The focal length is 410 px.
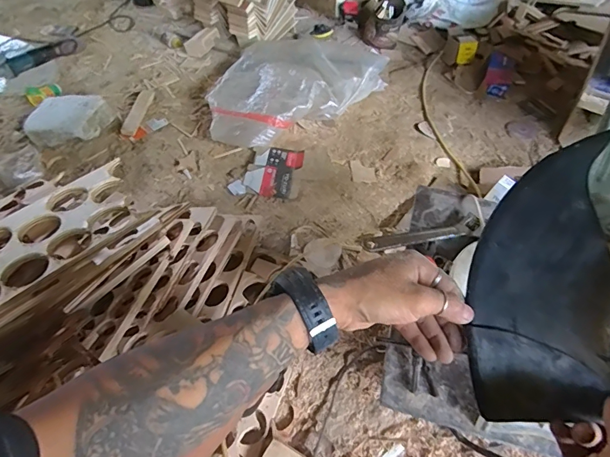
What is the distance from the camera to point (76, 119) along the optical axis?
1.31 metres

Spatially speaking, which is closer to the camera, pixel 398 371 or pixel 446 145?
pixel 398 371

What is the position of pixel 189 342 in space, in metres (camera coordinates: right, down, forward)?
(-0.082, 0.082, 0.293)

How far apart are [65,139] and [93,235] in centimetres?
93.2

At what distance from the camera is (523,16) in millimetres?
2087

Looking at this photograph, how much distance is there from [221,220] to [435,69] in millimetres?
1182

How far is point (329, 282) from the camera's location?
0.33m

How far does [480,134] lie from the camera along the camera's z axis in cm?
141.0

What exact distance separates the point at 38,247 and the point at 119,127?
96.6cm

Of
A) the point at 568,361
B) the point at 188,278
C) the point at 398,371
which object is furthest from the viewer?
the point at 188,278

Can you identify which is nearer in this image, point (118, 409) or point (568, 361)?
point (118, 409)

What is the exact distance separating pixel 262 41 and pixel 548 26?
56.56 inches

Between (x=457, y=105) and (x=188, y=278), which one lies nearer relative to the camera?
(x=188, y=278)

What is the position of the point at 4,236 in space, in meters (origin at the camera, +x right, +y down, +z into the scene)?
(-0.435, 0.011, 0.593)

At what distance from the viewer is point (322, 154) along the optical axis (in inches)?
52.53

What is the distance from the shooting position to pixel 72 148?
133.9 centimetres

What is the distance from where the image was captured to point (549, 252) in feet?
1.08

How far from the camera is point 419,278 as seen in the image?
1.152ft

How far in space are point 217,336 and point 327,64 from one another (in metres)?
1.32

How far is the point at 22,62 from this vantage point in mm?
1616

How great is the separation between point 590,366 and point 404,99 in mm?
1415

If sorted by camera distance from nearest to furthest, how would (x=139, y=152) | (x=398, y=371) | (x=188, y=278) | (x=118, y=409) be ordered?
(x=118, y=409)
(x=398, y=371)
(x=188, y=278)
(x=139, y=152)

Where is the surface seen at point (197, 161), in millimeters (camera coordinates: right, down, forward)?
(-341, -211, 1297)
